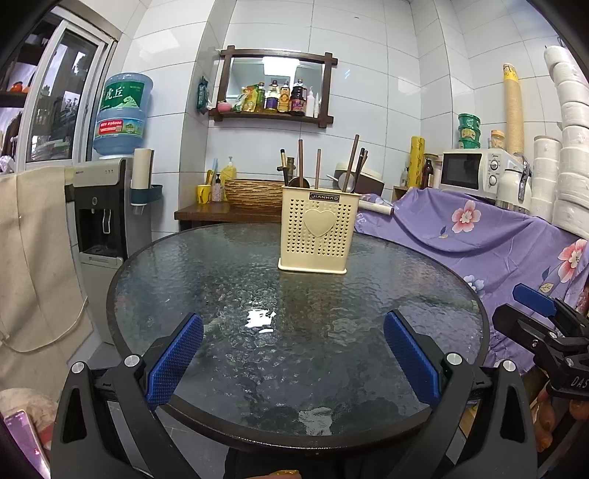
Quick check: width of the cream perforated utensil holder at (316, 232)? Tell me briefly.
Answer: Approximately 13 cm.
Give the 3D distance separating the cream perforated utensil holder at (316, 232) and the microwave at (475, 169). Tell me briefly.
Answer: Estimated: 99 cm.
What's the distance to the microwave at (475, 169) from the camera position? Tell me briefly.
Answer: 79 cm.
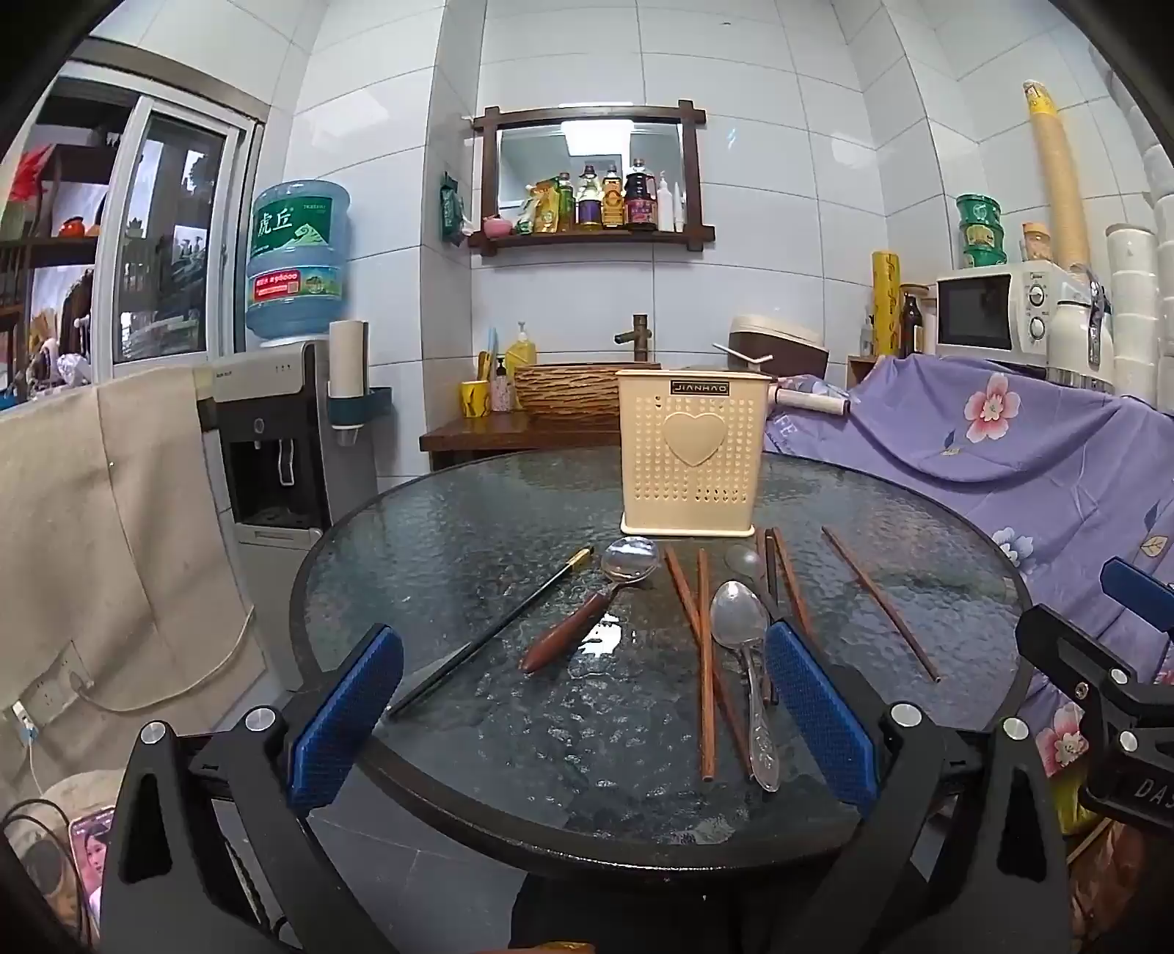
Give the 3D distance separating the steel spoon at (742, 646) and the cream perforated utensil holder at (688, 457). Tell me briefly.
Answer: Estimated: 20 cm.
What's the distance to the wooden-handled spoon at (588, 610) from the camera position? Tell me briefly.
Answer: 29 cm.
